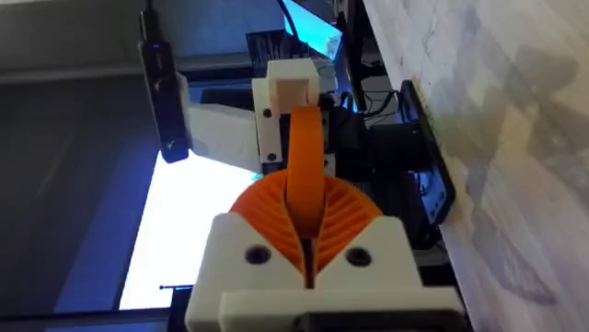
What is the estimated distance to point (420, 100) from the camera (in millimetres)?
400

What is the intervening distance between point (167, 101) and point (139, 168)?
1751 millimetres

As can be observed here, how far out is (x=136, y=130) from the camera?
2010 mm

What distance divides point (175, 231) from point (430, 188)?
1534mm

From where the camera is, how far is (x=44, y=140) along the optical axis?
2.000 meters

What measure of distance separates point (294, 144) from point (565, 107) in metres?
0.145

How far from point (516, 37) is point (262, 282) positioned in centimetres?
22.0

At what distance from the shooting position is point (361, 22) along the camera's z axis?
3.295 ft

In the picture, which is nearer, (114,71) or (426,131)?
(426,131)

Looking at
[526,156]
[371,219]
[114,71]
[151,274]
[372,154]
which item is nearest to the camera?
[371,219]

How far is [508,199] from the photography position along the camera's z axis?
8.91 inches

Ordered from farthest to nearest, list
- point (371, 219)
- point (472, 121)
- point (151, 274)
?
point (151, 274), point (472, 121), point (371, 219)

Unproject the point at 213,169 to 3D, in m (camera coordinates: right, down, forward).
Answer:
(-0.471, 0.049, 1.869)

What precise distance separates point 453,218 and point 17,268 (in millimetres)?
2046

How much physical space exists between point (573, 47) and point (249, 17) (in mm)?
1824

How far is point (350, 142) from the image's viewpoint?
34.7 cm

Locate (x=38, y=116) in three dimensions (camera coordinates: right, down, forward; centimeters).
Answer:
(-163.1, -27.4, 209.4)

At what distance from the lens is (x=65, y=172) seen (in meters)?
1.881

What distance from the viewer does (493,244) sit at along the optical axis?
0.807ft

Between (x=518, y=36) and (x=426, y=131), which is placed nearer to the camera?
(x=518, y=36)

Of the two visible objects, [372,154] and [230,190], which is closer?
[372,154]

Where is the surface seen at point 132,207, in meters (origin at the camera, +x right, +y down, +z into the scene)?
(-0.867, 0.248, 1.745)

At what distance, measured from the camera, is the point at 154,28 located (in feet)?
0.900
